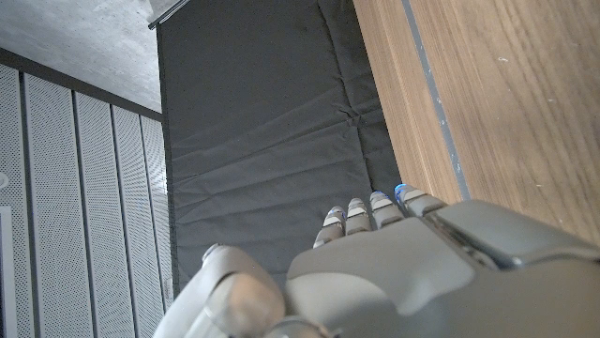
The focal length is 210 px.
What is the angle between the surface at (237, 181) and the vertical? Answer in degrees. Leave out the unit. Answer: 6
